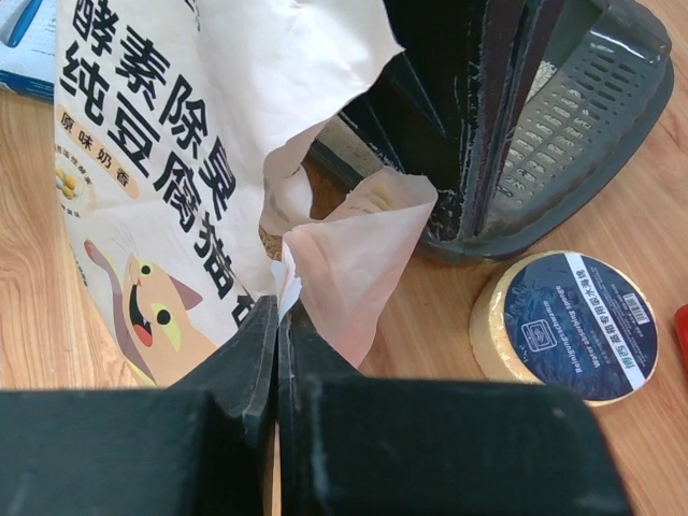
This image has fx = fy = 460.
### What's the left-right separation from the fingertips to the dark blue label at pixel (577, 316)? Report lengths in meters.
Close to 0.20 meters to the right.

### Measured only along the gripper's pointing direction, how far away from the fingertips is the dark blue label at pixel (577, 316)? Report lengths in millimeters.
Roughly 77 millimeters.

